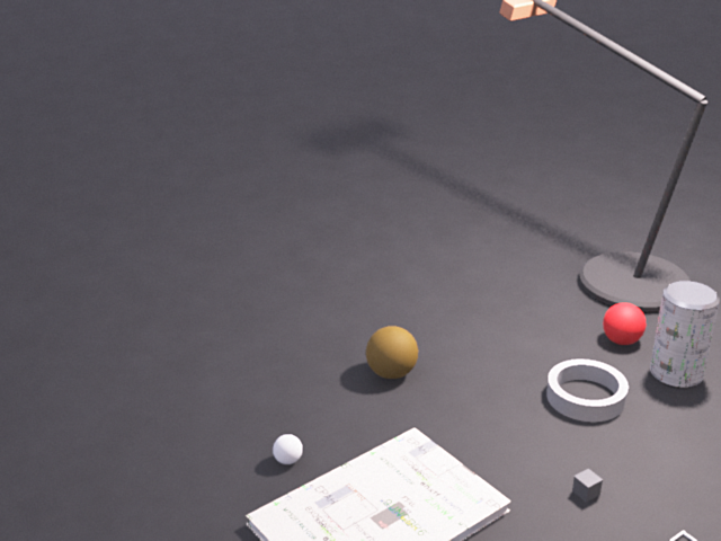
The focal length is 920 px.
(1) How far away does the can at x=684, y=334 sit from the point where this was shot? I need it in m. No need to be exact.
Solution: Looks like 1.11 metres.
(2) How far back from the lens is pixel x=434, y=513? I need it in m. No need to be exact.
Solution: About 0.94 metres.
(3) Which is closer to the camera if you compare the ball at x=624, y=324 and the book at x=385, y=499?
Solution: The nearer one is the book.
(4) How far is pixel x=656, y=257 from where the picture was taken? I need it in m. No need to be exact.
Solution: 1.41 metres.
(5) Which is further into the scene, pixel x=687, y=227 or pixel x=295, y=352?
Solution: Pixel x=687, y=227 is the more distant one.
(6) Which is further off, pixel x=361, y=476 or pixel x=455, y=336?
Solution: Pixel x=455, y=336 is further away.
